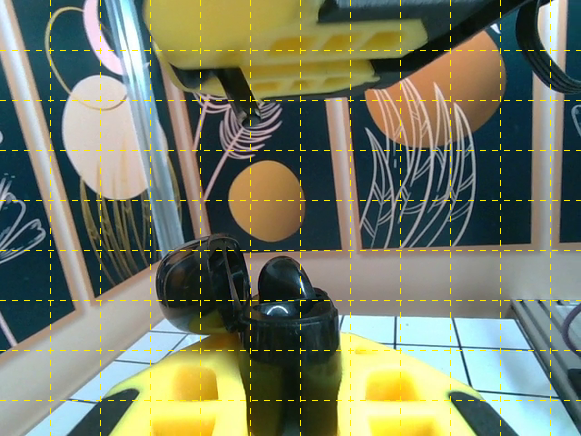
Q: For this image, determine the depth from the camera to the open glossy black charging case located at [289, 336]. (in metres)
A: 0.066 meters
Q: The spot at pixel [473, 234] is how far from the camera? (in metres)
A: 0.676 meters
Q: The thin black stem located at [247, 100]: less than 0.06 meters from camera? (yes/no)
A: No
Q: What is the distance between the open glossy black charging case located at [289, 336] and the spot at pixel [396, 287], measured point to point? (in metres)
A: 0.725 meters
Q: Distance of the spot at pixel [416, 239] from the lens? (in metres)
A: 0.710 meters
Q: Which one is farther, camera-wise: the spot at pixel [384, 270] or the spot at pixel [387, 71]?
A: The spot at pixel [384, 270]
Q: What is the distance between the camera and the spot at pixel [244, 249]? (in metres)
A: 0.832 meters
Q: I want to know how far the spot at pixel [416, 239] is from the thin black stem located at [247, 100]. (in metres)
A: 0.683 meters
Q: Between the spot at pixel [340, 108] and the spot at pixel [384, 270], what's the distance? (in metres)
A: 0.338 meters
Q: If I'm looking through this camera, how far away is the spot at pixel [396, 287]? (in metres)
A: 0.745 meters
